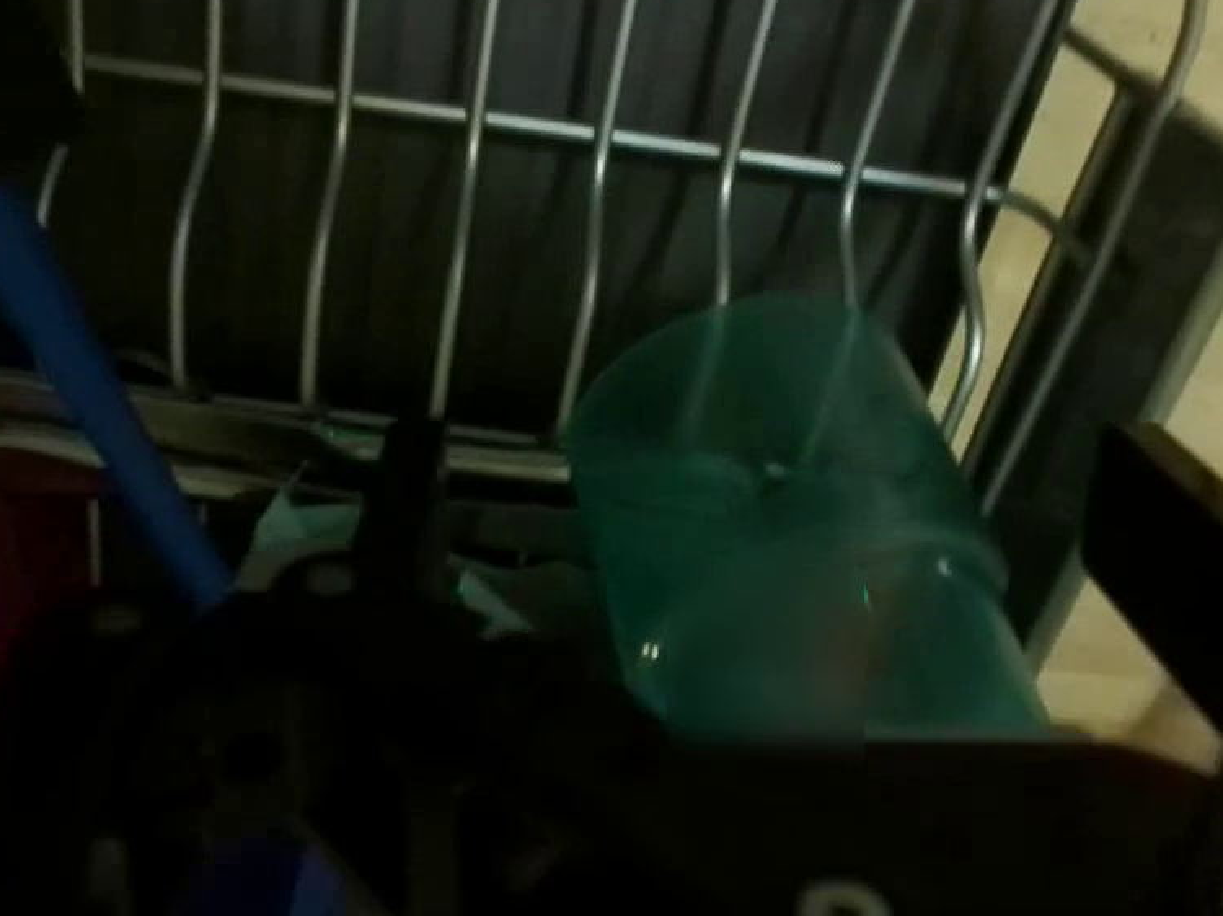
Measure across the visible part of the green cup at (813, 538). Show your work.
True span ~ 8.0 cm
Edges: (600, 598), (971, 494)
Apparent span = sqrt((971 - 600)**2 + (598 - 494)**2) = 385 px
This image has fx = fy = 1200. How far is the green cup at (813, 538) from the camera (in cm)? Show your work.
Depth = focal length * true span / apparent span = 1200 * 8.0 / 385 = 24.9 cm
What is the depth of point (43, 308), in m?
0.241
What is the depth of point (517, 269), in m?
0.324
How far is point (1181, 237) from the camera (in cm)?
23.5
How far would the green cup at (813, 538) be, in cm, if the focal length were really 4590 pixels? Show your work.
Depth = focal length * true span / apparent span = 4590 * 8.0 / 385 = 95.4 cm
